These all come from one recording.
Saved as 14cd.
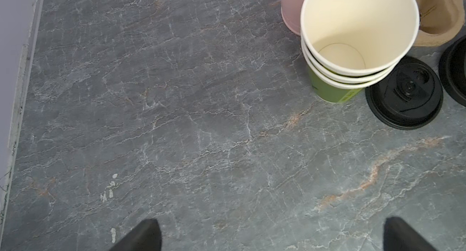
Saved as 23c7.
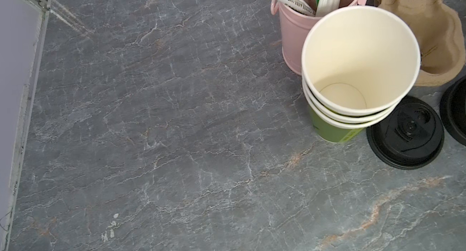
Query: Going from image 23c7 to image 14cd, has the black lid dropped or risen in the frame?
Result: risen
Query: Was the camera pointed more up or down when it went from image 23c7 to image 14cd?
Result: down
